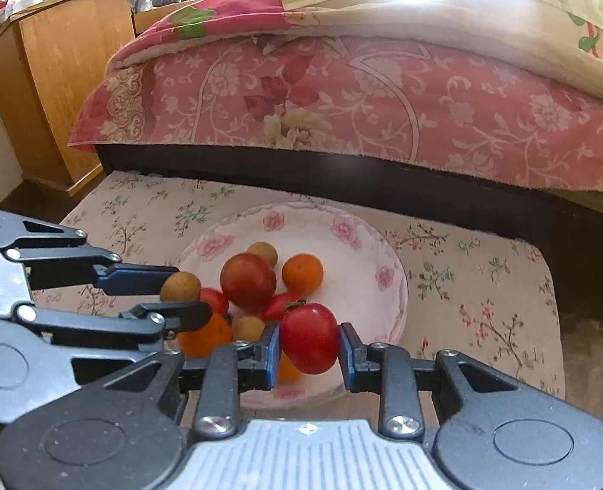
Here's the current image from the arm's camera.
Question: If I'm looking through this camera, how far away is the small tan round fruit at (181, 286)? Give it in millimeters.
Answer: 174 millimetres.

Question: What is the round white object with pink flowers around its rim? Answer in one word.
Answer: Plate

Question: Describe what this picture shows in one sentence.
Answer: A gripper holds a round red item above a floral plate of red, orange and tan produce, with a patterned bedspread behind it.

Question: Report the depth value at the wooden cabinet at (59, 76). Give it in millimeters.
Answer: 549 millimetres.

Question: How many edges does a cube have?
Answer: Twelve edges

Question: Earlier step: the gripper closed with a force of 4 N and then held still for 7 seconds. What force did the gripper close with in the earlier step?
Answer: The gripper closed with a force of 4 N.

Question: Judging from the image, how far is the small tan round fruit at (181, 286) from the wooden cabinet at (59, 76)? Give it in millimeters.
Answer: 793 millimetres.

